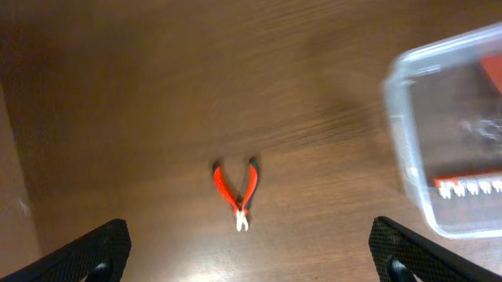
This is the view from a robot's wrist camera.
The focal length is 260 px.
- hand lateral shift for the pliers: 0.016 m to the left
- the container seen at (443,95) left-right relation to gripper: Right
- remaining end effector advance to the container: 0.245 m
